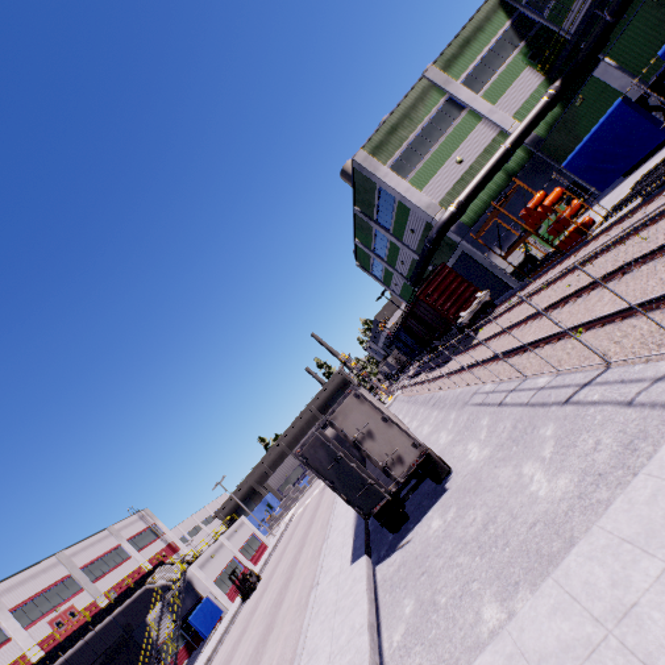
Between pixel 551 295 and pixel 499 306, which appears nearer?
pixel 551 295

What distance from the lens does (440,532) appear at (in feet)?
33.4

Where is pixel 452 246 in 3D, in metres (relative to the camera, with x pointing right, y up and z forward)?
(8.94, 6.34, 33.22)

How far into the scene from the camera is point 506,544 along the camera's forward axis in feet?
24.2

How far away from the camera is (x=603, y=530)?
497 centimetres

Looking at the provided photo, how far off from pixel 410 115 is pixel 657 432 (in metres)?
31.7

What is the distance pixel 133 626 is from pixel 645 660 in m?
45.0

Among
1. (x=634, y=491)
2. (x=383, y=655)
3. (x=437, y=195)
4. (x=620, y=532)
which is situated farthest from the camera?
(x=437, y=195)

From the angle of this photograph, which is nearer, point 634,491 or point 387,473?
point 634,491

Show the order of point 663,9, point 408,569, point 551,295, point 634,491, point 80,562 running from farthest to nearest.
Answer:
1. point 80,562
2. point 663,9
3. point 551,295
4. point 408,569
5. point 634,491

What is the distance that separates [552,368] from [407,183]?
23.5m

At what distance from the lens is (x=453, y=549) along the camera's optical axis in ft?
29.2

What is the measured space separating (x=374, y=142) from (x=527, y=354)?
24.0 metres

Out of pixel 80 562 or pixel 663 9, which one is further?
pixel 80 562

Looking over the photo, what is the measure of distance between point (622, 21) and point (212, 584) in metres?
51.3

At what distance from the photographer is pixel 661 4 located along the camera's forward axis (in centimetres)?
2021

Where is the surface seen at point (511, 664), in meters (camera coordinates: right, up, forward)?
(1.93, -3.61, 4.49)

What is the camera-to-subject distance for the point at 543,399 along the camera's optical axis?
33.8ft

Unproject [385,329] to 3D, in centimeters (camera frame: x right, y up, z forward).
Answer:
(912, 18, 7625)

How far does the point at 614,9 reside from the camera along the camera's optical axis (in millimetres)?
27056

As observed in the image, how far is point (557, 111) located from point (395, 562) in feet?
109

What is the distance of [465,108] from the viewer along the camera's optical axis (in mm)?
32449

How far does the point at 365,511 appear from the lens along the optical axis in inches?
465
